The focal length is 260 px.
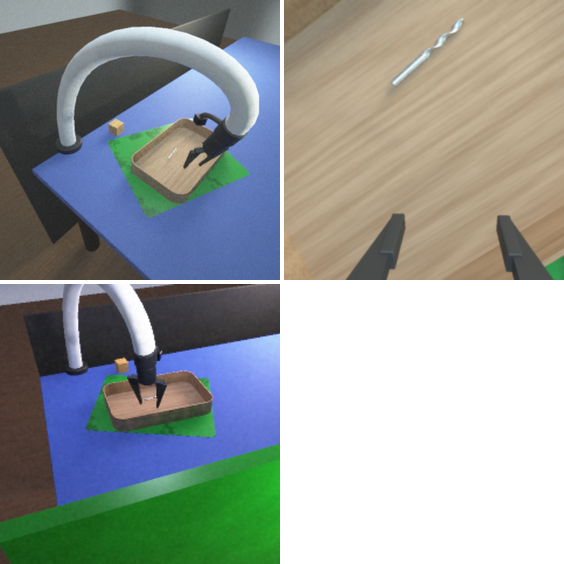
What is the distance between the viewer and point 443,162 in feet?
0.575

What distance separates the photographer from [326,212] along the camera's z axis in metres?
0.189

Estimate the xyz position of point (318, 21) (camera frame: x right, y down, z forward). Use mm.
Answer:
(-74, -84, 190)

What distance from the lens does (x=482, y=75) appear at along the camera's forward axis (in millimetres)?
171

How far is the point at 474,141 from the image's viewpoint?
0.563 ft

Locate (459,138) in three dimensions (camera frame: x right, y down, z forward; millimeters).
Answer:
(24, -1, 173)

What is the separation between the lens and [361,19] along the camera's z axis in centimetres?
18.4

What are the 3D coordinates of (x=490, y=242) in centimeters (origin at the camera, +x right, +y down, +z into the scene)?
(4.5, 6.8, 17.0)

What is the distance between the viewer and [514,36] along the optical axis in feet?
0.549

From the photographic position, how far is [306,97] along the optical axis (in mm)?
191

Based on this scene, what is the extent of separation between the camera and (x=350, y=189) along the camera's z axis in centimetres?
18.6

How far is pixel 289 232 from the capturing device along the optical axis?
0.194m

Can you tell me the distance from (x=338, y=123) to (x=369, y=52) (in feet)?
0.177

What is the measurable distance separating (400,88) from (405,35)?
1.43 inches
